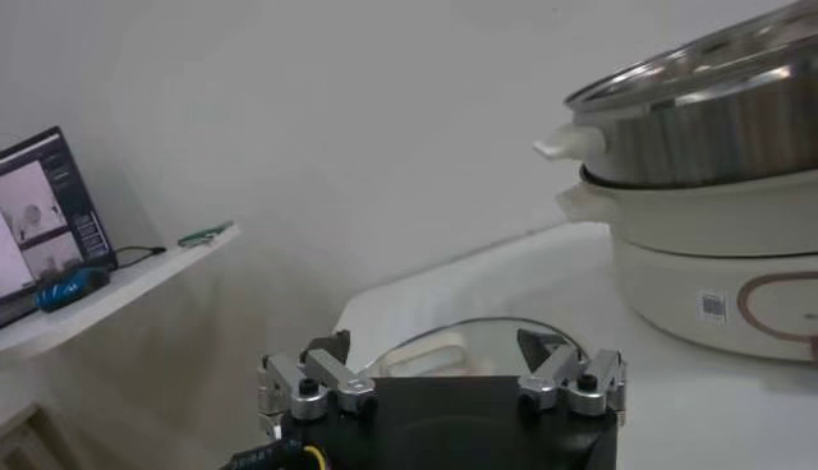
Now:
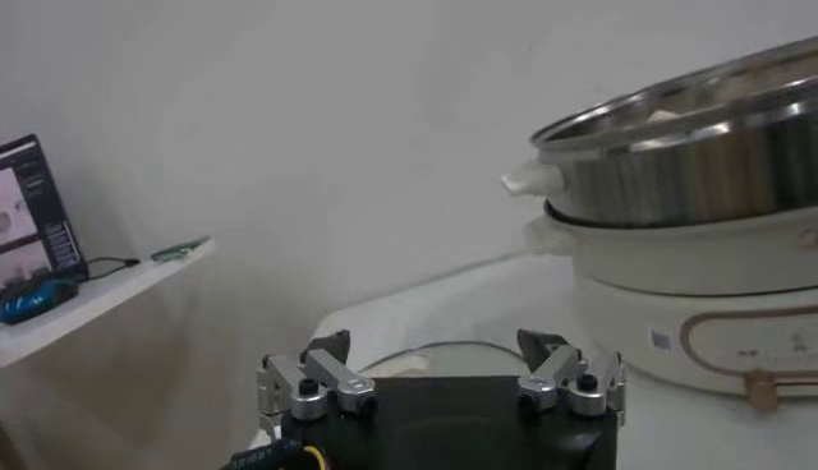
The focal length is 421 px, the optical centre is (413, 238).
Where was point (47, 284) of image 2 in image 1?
[81, 272]
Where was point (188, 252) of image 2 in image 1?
[214, 236]
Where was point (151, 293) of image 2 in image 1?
[178, 280]
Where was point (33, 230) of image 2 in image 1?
[63, 222]
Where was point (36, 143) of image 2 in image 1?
[60, 135]
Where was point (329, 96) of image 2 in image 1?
[346, 72]
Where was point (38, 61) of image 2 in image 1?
[56, 53]
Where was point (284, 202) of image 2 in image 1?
[305, 184]
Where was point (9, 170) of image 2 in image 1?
[36, 163]
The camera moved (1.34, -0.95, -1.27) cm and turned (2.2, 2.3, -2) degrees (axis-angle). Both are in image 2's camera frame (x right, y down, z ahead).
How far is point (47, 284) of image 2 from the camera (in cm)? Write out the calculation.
Same point in image 1: (81, 272)
Lens distortion: small
With the camera's turn undone = (81, 272) rotated by (-2.2, -2.3, 2) degrees = (50, 277)
Parallax in y = 277 - 284 = -7 px, too small to triangulate
Depth by eye ~ 51.6 cm
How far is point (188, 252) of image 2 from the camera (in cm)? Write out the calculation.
Same point in image 1: (214, 236)
Lens distortion: small
With the camera's turn undone = (214, 236) rotated by (-2.2, -2.3, 2) degrees = (193, 245)
Parallax in y = 245 - 252 = -7 px, too small to triangulate
Depth by eye ~ 59.8 cm
